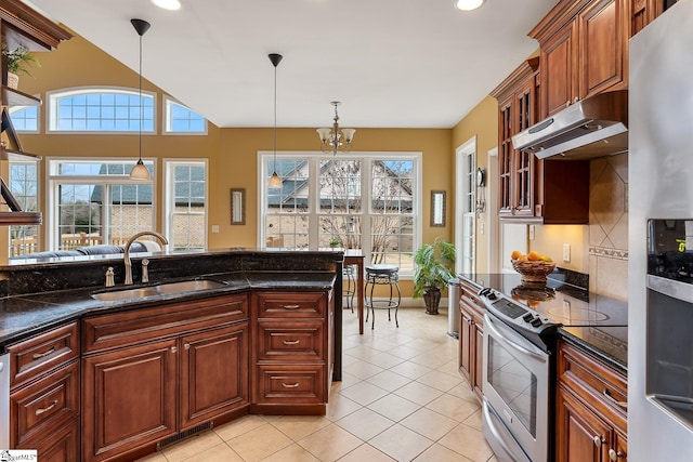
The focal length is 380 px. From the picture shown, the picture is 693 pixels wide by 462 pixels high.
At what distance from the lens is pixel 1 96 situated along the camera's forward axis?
1.91m

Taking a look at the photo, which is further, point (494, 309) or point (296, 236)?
point (296, 236)

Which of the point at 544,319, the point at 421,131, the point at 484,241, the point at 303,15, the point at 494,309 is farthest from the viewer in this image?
the point at 421,131

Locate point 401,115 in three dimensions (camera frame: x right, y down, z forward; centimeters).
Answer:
(73, -154, 506)

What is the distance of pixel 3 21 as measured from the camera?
1865mm

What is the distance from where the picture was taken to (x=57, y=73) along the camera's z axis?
617cm

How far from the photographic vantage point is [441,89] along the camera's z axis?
158 inches

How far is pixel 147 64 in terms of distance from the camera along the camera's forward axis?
3.41 metres

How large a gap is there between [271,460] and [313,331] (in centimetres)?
76

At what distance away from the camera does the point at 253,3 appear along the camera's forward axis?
7.93ft

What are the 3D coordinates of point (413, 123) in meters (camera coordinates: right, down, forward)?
(0.96, -1.55, 5.51)

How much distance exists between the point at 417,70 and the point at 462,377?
2.68 m

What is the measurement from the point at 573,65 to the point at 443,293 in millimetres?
4021

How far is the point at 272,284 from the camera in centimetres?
257

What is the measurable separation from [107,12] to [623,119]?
308cm

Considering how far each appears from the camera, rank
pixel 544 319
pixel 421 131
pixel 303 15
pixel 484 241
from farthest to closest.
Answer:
pixel 421 131
pixel 484 241
pixel 303 15
pixel 544 319

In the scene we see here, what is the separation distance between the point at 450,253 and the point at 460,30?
11.0 ft

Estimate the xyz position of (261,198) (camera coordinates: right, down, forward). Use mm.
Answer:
(-1314, -502, 5895)

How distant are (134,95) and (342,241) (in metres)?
4.18

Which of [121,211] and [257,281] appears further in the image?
[121,211]

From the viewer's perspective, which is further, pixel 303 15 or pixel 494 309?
pixel 303 15

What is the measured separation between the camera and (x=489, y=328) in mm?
2227

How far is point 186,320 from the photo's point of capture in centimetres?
221
